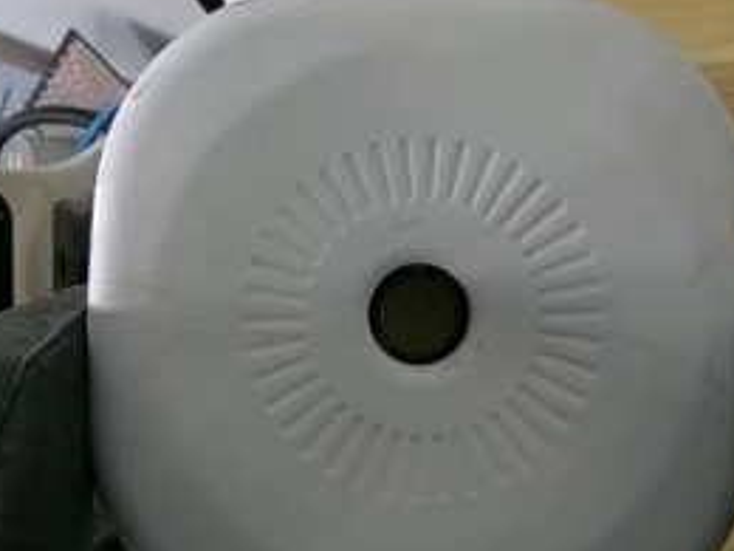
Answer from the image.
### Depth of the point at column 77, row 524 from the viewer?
Approx. 8.8 cm.

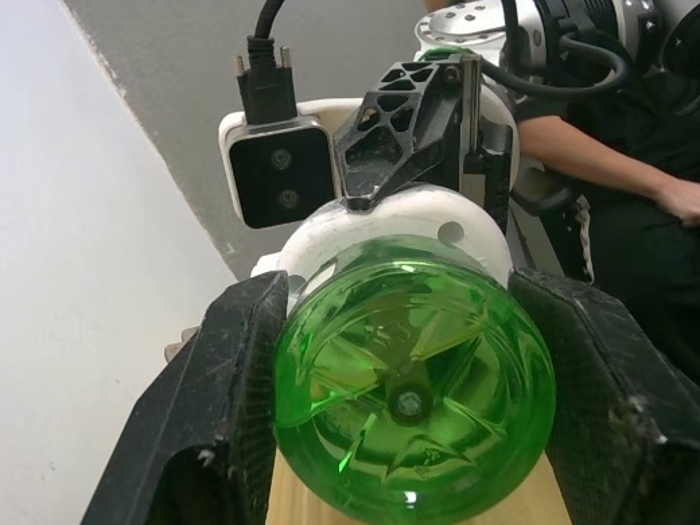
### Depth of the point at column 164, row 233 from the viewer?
Approx. 62.5 cm.

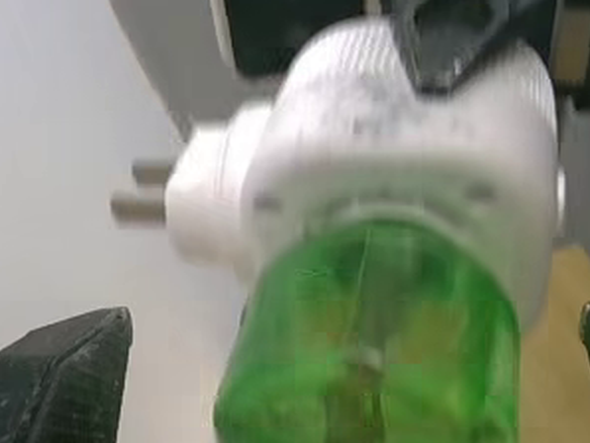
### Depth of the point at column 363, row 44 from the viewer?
Approx. 13.1 cm.

